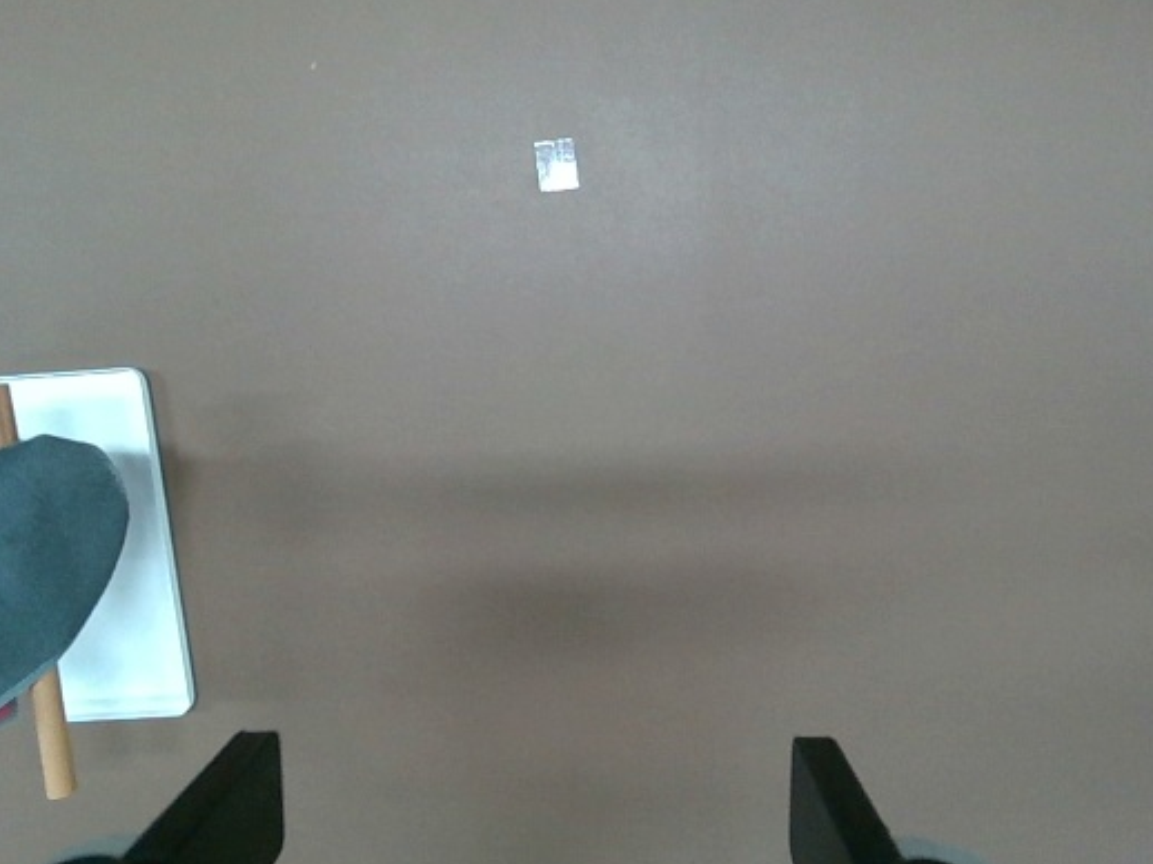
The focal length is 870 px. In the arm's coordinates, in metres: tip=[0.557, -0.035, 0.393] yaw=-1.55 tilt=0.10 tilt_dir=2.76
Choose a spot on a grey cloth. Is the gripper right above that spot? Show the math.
Grey cloth: pixel (1, 540)
Spot straight below the gripper: (602, 412)
Gap right in the image ≈ -0.313 m
Gap up in the image ≈ -0.041 m
Image right, in the arm's axes = (cos(yaw), sin(yaw)) = (cos(-1.55), sin(-1.55)) = (0.021, -1.000)
Image up, in the arm's axes = (-sin(yaw), cos(yaw)) = (1.000, 0.021)
Move = gap right × image right + gap up × image up = -0.313 × (0.021, -1.000) + (-0.041) × (1.000, 0.021) = (-0.048, 0.312) m
Goal = tip + move = (0.557, -0.035) + (-0.048, 0.312) = (0.509, 0.277) m
Length of the move = √((-0.048)² + 0.312²) = 0.316 m
Lined up (within 0.02 m)? 0.316 ≥ 0.02, so no
